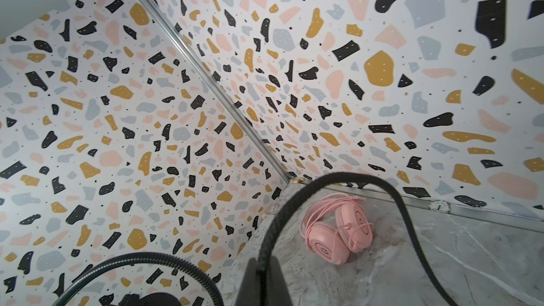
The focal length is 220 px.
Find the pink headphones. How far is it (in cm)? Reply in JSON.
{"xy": [332, 246], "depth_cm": 49.2}
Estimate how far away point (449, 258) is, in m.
0.405
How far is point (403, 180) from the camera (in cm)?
54.1
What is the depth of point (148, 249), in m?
0.740
